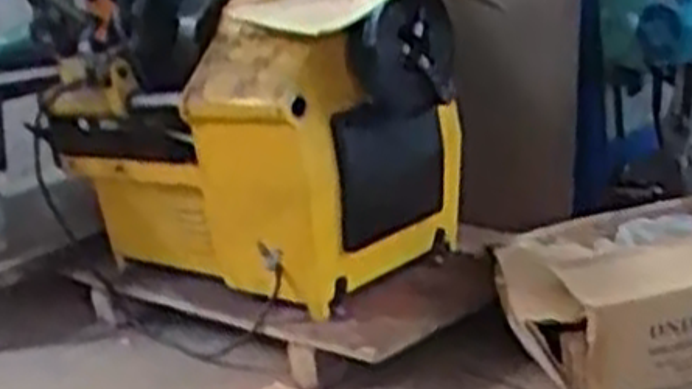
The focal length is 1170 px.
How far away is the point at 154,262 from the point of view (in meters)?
1.850

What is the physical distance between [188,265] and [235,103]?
0.293 metres

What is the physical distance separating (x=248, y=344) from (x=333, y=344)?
8.01 inches

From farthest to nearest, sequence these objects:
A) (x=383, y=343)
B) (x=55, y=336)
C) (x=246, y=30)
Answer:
(x=55, y=336), (x=246, y=30), (x=383, y=343)

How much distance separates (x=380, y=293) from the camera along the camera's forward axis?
1671mm

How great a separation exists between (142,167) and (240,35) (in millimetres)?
292

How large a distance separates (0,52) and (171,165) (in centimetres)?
43.5

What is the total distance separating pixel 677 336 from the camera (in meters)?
1.370

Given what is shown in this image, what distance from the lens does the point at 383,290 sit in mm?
1673

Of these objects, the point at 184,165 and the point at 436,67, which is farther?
the point at 184,165

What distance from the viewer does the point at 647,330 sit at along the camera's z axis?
1387 mm

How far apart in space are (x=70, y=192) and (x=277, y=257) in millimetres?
457

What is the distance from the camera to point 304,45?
59.88 inches

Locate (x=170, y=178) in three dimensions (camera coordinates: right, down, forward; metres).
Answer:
(-0.256, -0.023, 1.763)

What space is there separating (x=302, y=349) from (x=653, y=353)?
464mm

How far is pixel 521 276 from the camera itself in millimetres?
1567

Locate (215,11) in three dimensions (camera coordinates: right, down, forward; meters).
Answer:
(-0.182, -0.256, 1.693)

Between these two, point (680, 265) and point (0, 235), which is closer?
point (680, 265)

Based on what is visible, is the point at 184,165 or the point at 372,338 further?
the point at 184,165

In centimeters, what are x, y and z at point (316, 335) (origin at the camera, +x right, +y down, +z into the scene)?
(-3.9, 18.5, 155.1)

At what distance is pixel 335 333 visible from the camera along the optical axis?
1528 mm

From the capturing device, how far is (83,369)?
1.802 m

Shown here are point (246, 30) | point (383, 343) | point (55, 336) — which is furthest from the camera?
point (55, 336)
